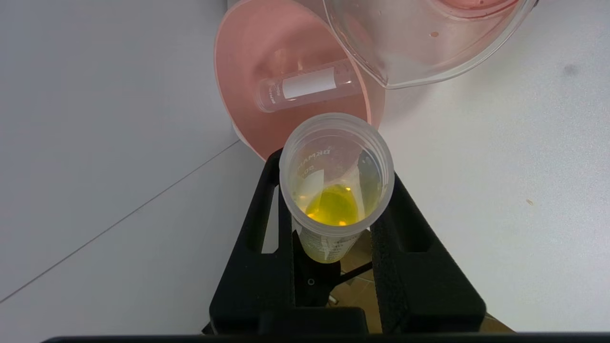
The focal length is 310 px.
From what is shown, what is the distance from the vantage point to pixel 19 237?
10.61 inches

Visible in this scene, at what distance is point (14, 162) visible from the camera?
0.236 metres

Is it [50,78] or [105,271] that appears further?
[105,271]

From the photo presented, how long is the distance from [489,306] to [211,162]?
0.379 m

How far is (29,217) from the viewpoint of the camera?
268mm

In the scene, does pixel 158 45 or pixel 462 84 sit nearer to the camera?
pixel 462 84

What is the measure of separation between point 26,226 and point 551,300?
18.57 inches

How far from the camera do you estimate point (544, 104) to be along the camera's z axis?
0.646 feet

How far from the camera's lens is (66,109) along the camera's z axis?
246 millimetres

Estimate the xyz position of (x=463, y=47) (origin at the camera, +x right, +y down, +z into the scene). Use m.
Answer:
(0.110, -0.083, 0.208)

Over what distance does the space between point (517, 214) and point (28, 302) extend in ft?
1.518

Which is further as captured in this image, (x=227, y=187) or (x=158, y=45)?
(x=227, y=187)

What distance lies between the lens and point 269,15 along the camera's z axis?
24.0cm

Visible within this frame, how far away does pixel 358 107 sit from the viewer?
272 mm

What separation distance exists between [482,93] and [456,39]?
0.138 ft

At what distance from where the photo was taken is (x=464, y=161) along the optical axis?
0.254m

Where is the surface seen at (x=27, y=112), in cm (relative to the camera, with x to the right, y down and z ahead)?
(-20.3, -4.2, 22.5)
